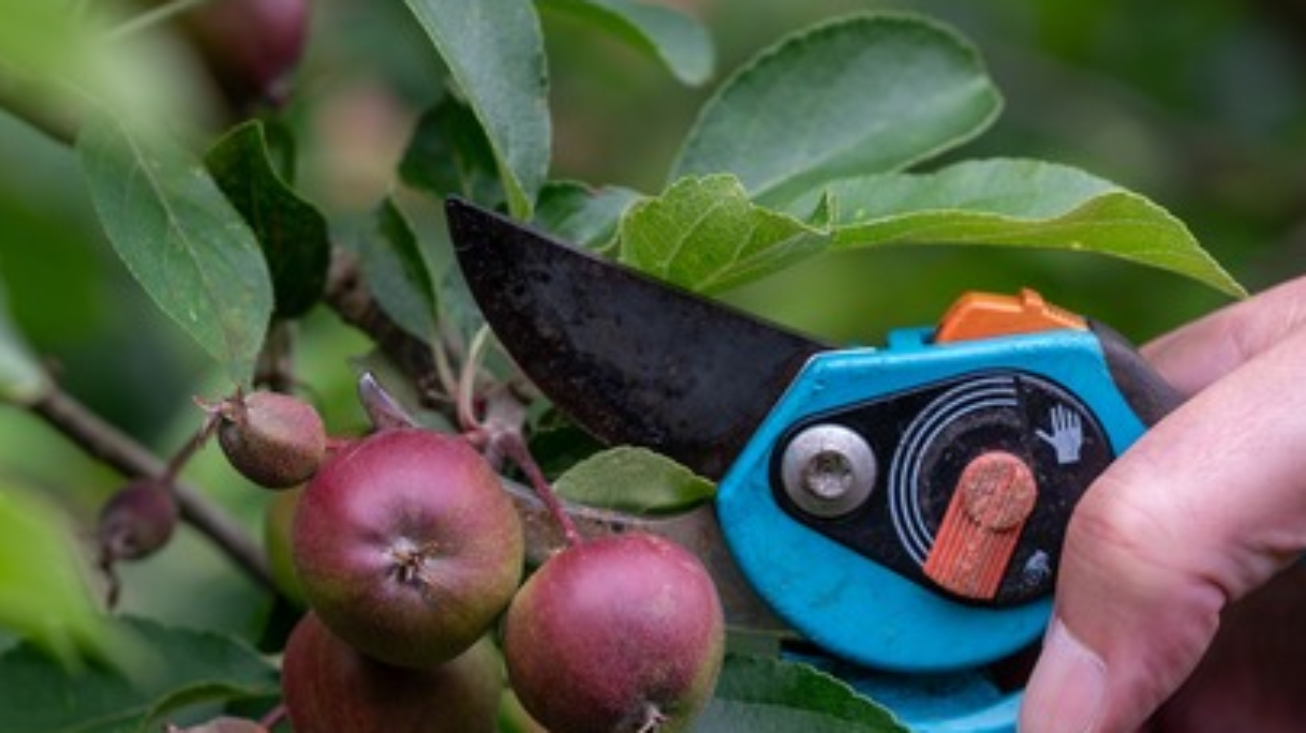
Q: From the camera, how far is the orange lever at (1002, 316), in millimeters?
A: 486 mm
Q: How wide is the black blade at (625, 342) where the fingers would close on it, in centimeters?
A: 2.0 cm
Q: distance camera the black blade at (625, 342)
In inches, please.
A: 18.7 in
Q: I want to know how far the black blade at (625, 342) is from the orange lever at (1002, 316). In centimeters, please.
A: 4.7 cm
